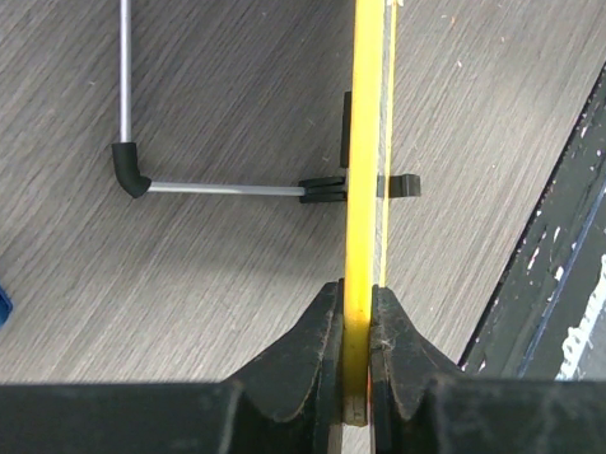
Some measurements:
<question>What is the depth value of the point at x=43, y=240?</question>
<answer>About 25.6 cm.</answer>
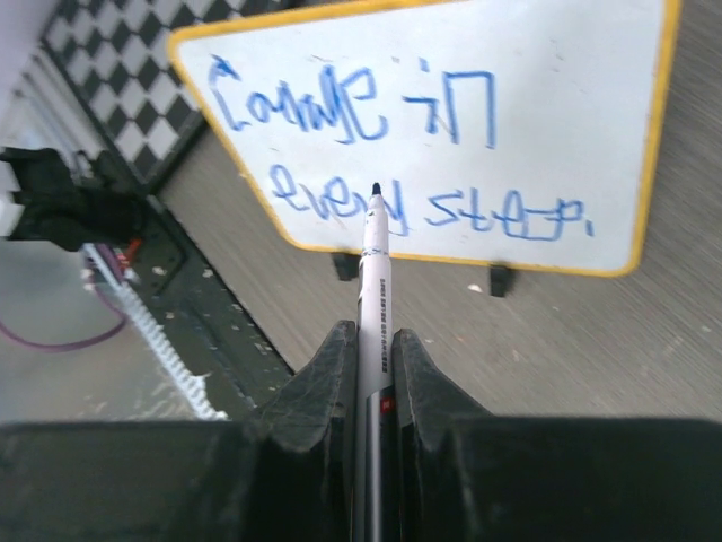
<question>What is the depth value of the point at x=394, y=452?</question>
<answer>About 10.2 cm.</answer>
